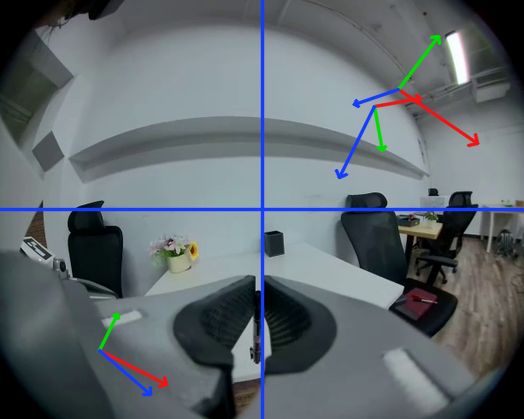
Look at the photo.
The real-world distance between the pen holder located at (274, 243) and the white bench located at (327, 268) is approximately 283 mm.
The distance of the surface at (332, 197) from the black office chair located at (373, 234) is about 405 mm.
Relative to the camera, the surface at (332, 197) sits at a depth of 898 mm.
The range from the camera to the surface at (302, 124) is 657 mm.
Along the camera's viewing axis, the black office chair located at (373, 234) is 755 mm out.
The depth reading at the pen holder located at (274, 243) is 651 mm.
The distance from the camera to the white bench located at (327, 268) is 460 mm.
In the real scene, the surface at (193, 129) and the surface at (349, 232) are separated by 1145 mm, point to point.
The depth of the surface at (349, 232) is 787 mm.
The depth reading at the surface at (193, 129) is 578 mm.
